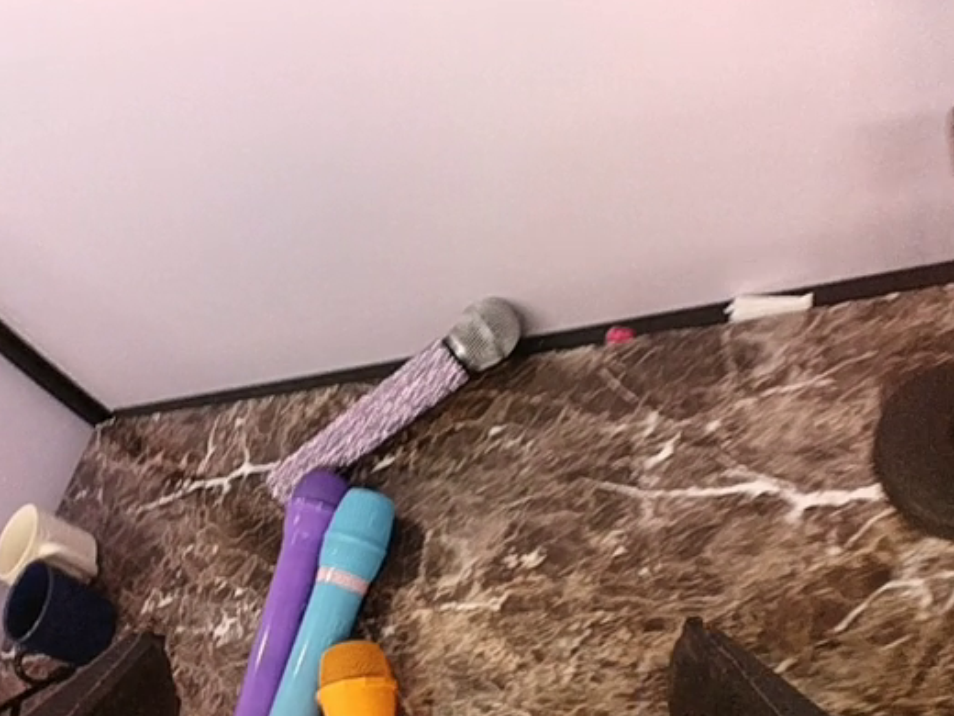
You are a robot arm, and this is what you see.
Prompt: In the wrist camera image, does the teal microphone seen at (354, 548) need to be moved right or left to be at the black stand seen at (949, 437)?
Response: right

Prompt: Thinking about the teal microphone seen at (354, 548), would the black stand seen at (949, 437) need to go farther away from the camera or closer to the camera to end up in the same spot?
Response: farther

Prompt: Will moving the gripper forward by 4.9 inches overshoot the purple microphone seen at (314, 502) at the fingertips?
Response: no

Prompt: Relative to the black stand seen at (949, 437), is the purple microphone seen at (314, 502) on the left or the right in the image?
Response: left

